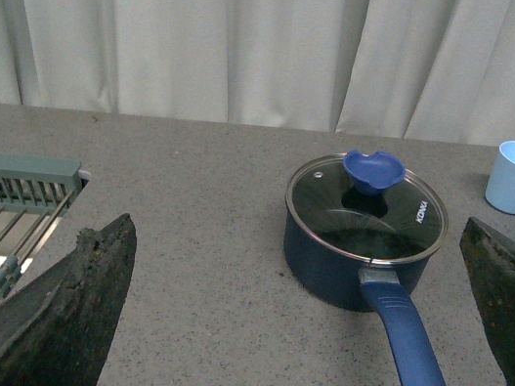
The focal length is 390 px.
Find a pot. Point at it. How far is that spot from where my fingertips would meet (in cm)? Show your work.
Where the fingertips would meet: pixel (299, 228), depth ≈ 10.2 cm
Pot: pixel (330, 246), depth ≈ 36.5 cm
Ahead = object depth - fingertip depth = 36.5 - 10.2 = 26.3 cm
Right of the fingertips ≈ 5.6 cm
Down from the fingertips ≈ 6.5 cm
Distance = √(ahead² + right² + down²) = √(26.3² + 5.6² + 6.5²) = 27.7 cm
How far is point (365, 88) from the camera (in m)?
0.657
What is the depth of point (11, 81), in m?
0.725
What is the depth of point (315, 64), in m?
0.642
